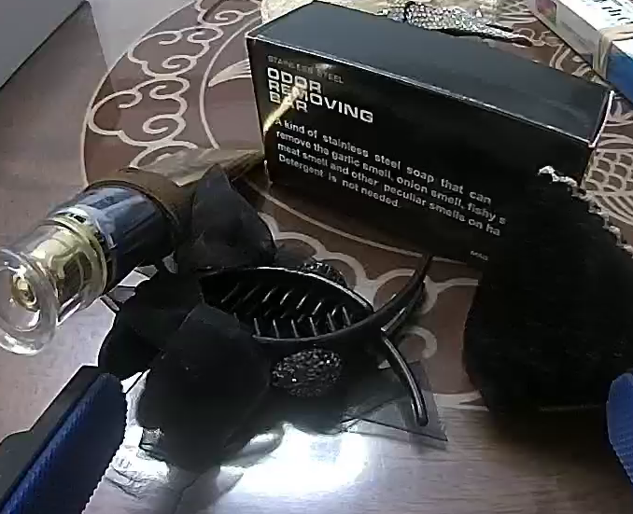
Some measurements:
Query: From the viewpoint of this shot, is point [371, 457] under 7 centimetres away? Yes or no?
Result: No.
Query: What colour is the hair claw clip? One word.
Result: Black
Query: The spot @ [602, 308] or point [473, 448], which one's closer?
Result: spot @ [602, 308]
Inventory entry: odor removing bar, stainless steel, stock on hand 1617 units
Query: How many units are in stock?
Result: There are 1617 units of the odor removing bar in stock.
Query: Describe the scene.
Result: A black hair claw clip with dark fabric petals lies on a patterned brown surface, next to a bottle-like object with a clear, rounded end. Behind it is a box labelled as an odor removing bar, with a fuzzy black item to the right. Blue and black gripper fingers show at the lower edges.
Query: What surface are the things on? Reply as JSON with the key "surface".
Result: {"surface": "table"}
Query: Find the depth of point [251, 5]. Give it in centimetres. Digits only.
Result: 34.9
